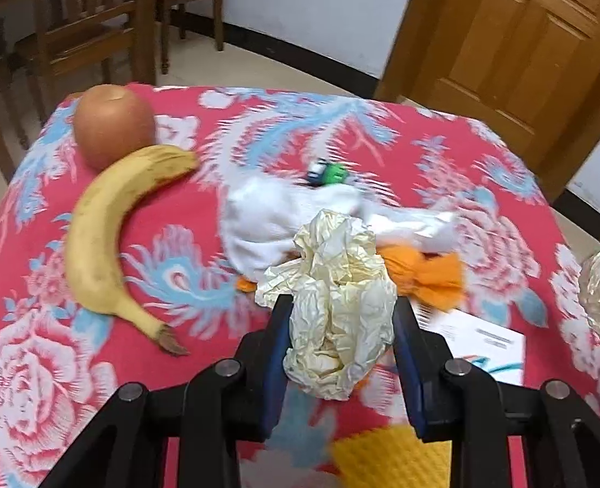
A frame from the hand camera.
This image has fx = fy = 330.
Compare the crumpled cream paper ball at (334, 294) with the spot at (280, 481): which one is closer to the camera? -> the crumpled cream paper ball at (334, 294)
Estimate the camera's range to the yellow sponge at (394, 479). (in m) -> around 0.133 m
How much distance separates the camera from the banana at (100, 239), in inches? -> around 7.0 in
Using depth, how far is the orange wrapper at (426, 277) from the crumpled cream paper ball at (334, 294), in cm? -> around 11.1 cm
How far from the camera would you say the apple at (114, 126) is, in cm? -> around 21.3 cm
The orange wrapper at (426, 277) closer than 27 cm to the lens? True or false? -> true
